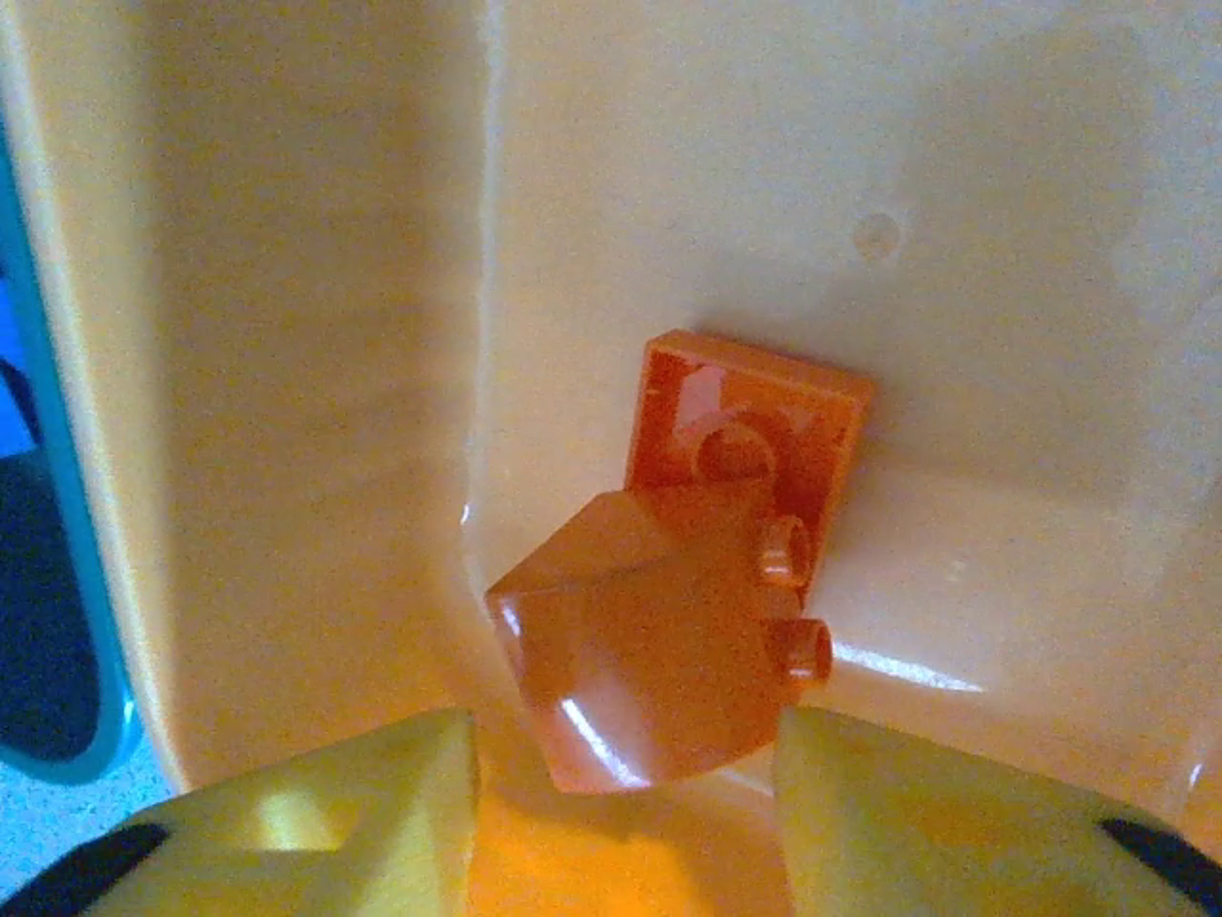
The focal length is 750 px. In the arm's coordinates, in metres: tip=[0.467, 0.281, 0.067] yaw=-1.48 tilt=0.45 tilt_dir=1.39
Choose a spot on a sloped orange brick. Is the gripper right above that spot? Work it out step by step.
Sloped orange brick: pixel (650, 658)
Going straight down, the gripper lands at: (632, 732)
Gap right in the image ~ 0.001 m
Gap up in the image ~ 0.009 m
Image right, in the arm's axes = (cos(yaw), sin(yaw)) = (cos(-1.48), sin(-1.48)) = (0.091, -0.996)
Image up, in the arm's axes = (-sin(yaw), cos(yaw)) = (0.996, 0.091)
Move = gap right * image right + gap up * image up = 0.001 * (0.091, -0.996) + 0.009 * (0.996, 0.091) = (0.009, 0.000) m
New position = tip + move = (0.467, 0.281) + (0.009, 0.000) = (0.476, 0.281) m
Distance to move = sqrt(0.009**2 + 0.000**2) = 0.009 m
Lined up (within 0.02 m)? 0.009 < 0.02, so yes
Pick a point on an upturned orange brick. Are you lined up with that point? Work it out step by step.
Upturned orange brick: pixel (755, 430)
Going straight down, the gripper lands at: (632, 732)
Gap right in the image ~ 0.006 m
Gap up in the image ~ 0.033 m
Image right, in the arm's axes = (cos(yaw), sin(yaw)) = (cos(-1.48), sin(-1.48)) = (0.091, -0.996)
Image up, in the arm's axes = (-sin(yaw), cos(yaw)) = (0.996, 0.091)
Move = gap right * image right + gap up * image up = 0.006 * (0.091, -0.996) + 0.033 * (0.996, 0.091) = (0.033, -0.003) m
New position = tip + move = (0.467, 0.281) + (0.033, -0.003) = (0.500, 0.278) m
Distance to move = sqrt(0.033**2 + (-0.003)**2) = 0.033 m
Lined up (within 0.02 m)? 0.033 >= 0.02, so no
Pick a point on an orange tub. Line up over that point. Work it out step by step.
Orange tub: pixel (287, 383)
Going straight down, the gripper lands at: (632, 732)
Gap right in the image ~ -0.060 m
Gap up in the image ~ 0.039 m
Image right, in the arm's axes = (cos(yaw), sin(yaw)) = (cos(-1.48), sin(-1.48)) = (0.091, -0.996)
Image up, in the arm's axes = (-sin(yaw), cos(yaw)) = (0.996, 0.091)
Move = gap right * image right + gap up * image up = -0.060 * (0.091, -0.996) + 0.039 * (0.996, 0.091) = (0.033, 0.063) m
New position = tip + move = (0.467, 0.281) + (0.033, 0.063) = (0.500, 0.344) m
Distance to move = sqrt(0.033**2 + 0.063**2) = 0.071 m
Already lined up (within 0.02 m)? 0.071 >= 0.02, so no
